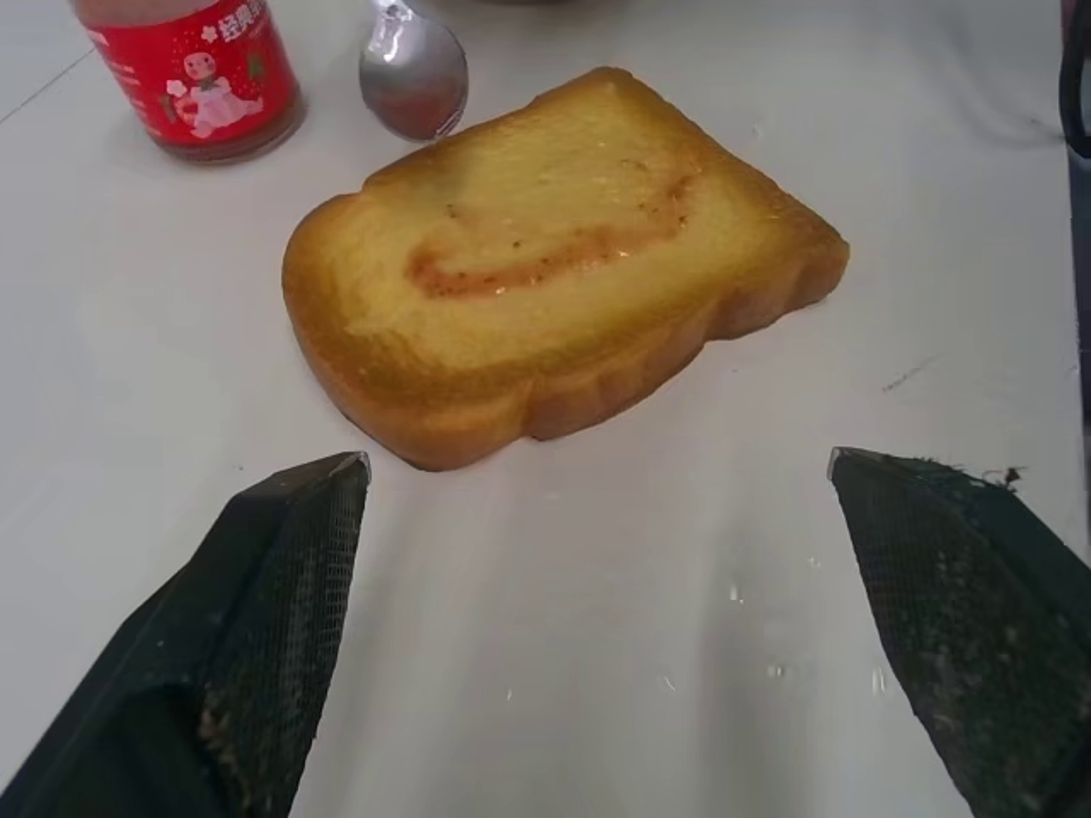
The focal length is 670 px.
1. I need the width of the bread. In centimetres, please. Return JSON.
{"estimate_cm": 13.3}
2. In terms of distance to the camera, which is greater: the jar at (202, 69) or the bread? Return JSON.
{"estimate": "jar"}
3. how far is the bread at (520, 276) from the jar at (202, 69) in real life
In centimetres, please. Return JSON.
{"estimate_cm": 13.6}
